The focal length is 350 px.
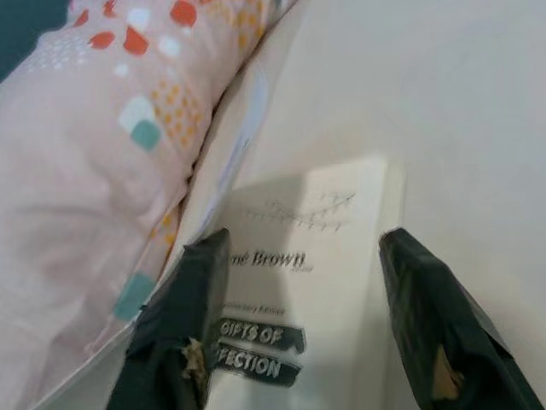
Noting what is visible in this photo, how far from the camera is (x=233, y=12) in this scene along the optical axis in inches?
13.79

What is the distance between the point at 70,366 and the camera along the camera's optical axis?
0.621 ft

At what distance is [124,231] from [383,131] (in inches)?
7.04

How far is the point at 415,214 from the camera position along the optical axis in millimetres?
138

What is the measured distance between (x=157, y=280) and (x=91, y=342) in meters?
0.059

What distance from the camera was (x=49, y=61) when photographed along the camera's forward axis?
0.291 meters

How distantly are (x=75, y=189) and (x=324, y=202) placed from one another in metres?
0.165

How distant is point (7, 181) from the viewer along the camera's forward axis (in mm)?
217

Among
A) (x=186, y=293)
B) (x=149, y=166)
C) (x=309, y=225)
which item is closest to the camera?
(x=186, y=293)

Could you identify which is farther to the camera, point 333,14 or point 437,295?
point 333,14

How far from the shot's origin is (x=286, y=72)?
1.016 feet

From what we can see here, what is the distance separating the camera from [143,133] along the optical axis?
0.264 meters

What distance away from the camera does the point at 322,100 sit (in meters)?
0.242

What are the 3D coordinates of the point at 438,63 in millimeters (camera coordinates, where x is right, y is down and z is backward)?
(91, -76, -188)

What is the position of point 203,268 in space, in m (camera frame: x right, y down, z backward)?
(-0.016, 0.016, -0.080)

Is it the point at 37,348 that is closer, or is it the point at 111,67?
the point at 37,348

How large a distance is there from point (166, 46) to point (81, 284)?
0.208m

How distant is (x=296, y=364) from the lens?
12.0 cm

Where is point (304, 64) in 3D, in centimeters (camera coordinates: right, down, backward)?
(2.8, -11.8, -29.6)

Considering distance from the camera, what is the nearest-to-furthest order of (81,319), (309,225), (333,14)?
(309,225), (81,319), (333,14)

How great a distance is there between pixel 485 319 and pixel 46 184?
0.244 meters

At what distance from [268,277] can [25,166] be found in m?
0.183

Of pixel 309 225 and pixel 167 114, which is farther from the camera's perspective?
pixel 167 114
